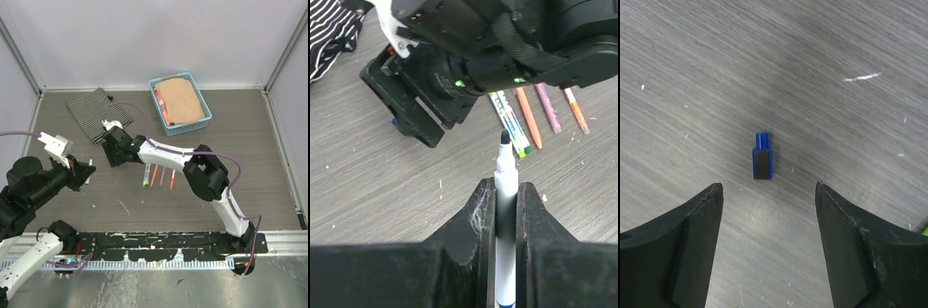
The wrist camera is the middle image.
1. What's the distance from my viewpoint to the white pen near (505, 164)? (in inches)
Close to 4.8 inches.
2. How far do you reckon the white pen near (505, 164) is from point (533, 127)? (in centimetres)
I'd say 36.2 centimetres.
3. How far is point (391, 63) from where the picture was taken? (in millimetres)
About 292 millimetres from the camera.
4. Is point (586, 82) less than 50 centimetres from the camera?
yes
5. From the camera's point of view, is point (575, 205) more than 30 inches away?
no
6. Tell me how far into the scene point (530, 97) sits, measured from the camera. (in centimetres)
49.5 centimetres.
